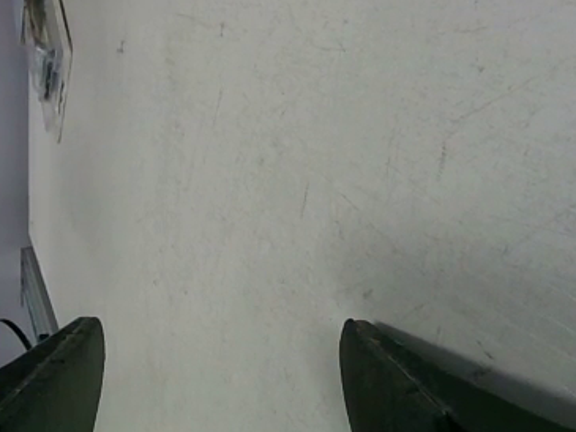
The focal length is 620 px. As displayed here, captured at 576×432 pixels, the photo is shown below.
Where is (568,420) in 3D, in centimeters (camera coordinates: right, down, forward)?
(4.5, 3.3, 10.3)

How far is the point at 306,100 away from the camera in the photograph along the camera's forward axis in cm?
17.0

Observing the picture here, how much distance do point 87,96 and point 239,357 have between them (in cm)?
26.8

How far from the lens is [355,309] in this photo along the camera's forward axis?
6.02 inches

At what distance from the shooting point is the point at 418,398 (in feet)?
0.308

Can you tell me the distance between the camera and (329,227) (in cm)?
16.2

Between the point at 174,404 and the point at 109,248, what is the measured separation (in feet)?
0.439

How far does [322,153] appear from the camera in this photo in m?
0.165

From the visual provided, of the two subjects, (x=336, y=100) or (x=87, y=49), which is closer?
(x=336, y=100)

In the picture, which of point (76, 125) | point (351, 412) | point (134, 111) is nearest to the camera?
point (351, 412)

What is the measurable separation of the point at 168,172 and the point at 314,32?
126 millimetres

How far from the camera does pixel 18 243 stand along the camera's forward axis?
0.793m

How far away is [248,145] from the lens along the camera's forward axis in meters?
0.202

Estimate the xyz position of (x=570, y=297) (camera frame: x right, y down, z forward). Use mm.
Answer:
(45, 13, 103)

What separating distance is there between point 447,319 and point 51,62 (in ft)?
1.494

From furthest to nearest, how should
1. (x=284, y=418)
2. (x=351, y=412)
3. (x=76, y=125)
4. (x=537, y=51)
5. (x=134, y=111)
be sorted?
1. (x=76, y=125)
2. (x=134, y=111)
3. (x=284, y=418)
4. (x=351, y=412)
5. (x=537, y=51)

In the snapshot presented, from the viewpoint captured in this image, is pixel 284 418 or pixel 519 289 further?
pixel 284 418

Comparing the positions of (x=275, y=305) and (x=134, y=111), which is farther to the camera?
(x=134, y=111)

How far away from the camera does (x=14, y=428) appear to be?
3.40 inches

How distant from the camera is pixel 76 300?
1.580 ft

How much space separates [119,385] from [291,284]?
0.739 ft

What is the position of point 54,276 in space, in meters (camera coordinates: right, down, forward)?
(-0.226, 0.059, 0.581)

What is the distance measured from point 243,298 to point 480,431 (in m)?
0.135
